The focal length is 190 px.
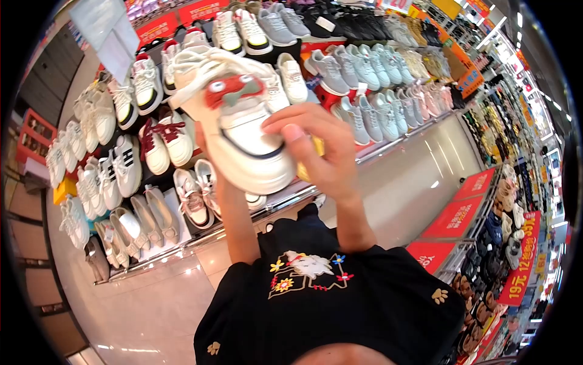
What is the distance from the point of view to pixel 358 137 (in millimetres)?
765

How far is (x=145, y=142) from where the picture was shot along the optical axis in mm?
465

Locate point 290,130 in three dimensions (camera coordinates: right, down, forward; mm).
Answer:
(-2, -42, 159)

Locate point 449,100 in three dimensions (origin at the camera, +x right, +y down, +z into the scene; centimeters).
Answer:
(125.0, -62.9, 99.1)

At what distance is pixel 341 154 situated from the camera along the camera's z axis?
0.575ft

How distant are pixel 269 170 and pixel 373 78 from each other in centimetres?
84.3

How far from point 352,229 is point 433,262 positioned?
125.3 centimetres

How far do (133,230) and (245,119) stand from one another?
0.73 m

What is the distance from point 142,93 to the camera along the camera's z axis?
16.77 inches

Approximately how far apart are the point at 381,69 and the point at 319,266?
0.92 meters

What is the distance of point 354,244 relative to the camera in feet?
1.10

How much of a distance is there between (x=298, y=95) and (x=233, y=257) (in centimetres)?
58.0

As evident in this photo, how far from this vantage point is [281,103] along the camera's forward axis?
62.7 cm

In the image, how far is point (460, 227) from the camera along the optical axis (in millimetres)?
1118

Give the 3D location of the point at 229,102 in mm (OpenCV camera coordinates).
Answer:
(-57, -68, 151)

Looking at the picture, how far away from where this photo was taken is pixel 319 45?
73.2 centimetres

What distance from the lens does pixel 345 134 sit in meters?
0.17
